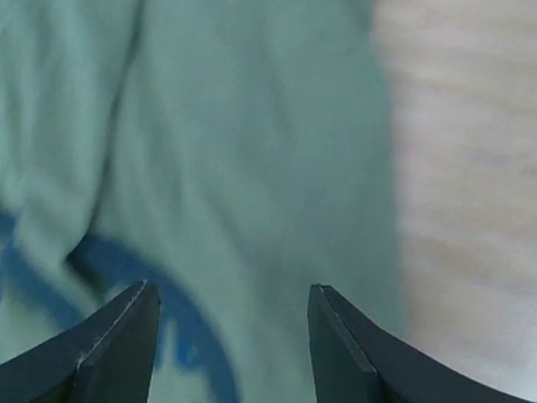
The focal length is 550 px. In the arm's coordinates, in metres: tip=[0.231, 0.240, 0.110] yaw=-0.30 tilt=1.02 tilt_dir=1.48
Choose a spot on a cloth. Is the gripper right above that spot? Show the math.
Cloth: pixel (170, 120)
Going straight down, the gripper lands at: (305, 292)
Gap right in the image ≈ -0.065 m
Gap up in the image ≈ 0.082 m
Image right, in the arm's axes = (cos(yaw), sin(yaw)) = (cos(-0.30), sin(-0.30)) = (0.955, -0.296)
Image up, in the arm's axes = (-sin(yaw), cos(yaw)) = (0.296, 0.955)
Move = gap right * image right + gap up * image up = -0.065 * (0.955, -0.296) + 0.082 * (0.296, 0.955) = (-0.038, 0.098) m
New position = tip + move = (0.231, 0.240) + (-0.038, 0.098) = (0.193, 0.338) m
Distance to move = sqrt((-0.038)^2 + 0.098^2) = 0.105 m
Lined up (within 0.02 m)? 0.105 >= 0.02, so no
